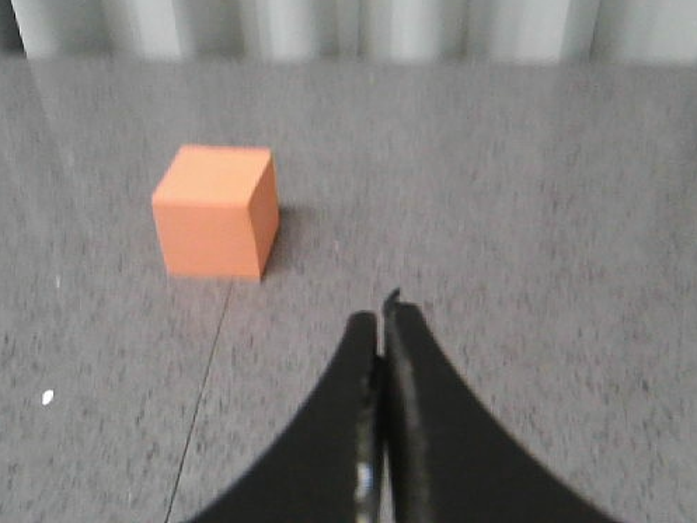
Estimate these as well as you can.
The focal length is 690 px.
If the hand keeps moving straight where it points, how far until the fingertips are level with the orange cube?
27.7 cm.
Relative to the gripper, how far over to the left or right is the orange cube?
9.9 cm to the left.
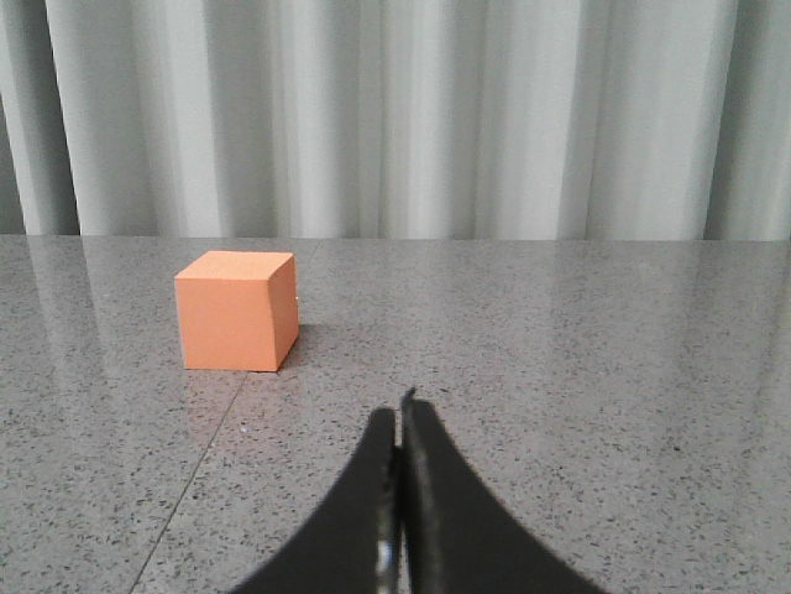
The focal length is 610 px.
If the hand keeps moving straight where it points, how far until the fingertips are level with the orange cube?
25.0 cm.
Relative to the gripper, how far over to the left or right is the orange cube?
10.1 cm to the left.
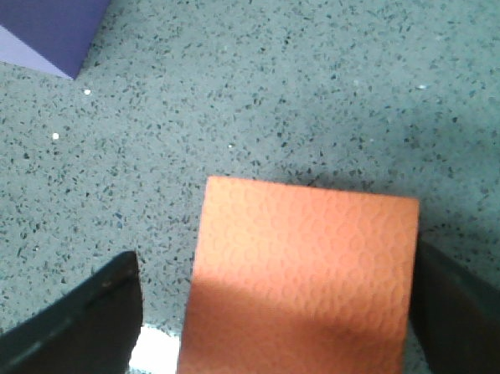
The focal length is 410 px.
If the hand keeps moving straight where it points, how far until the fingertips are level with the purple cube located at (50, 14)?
9.2 cm.
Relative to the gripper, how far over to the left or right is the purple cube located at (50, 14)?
9.6 cm to the left.
